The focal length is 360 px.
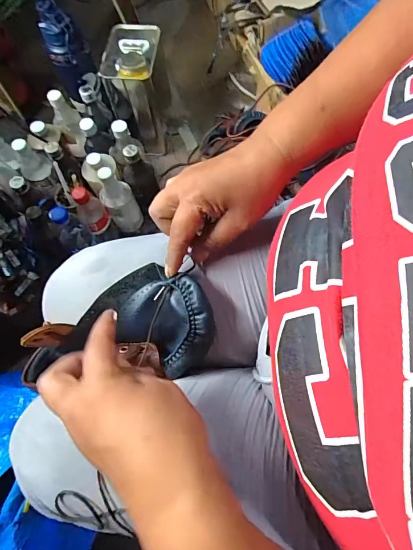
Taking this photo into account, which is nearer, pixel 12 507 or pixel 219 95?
pixel 12 507

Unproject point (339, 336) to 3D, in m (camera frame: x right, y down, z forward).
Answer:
(0.070, 0.033, 0.186)

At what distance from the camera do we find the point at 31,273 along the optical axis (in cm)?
75.9

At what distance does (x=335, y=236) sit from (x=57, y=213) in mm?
581

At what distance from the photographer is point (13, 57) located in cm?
111.0

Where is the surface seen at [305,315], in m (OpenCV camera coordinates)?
(0.059, 0.024, 0.211)

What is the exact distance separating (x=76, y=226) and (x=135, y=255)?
459 mm

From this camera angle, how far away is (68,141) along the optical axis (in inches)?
34.19

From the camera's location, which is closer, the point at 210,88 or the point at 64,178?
the point at 64,178

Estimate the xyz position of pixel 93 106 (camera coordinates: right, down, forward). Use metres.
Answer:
(-0.252, -0.375, 0.811)

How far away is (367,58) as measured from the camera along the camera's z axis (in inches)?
10.64

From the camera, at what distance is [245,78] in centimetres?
100.6

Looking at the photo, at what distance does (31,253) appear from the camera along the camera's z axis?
2.555ft

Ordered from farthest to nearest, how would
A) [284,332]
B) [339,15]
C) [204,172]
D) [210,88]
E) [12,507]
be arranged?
[210,88] > [339,15] > [12,507] > [204,172] > [284,332]

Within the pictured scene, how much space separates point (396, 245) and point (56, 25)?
84.1 cm

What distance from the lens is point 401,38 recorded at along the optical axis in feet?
0.84

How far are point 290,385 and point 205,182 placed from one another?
6.43 inches

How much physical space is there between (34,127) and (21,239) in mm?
245

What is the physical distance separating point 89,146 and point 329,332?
0.75 metres

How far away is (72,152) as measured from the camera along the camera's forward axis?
88.9 centimetres

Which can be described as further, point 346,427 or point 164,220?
point 164,220

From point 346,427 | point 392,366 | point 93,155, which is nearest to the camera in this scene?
point 392,366

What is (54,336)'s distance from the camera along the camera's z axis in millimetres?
331
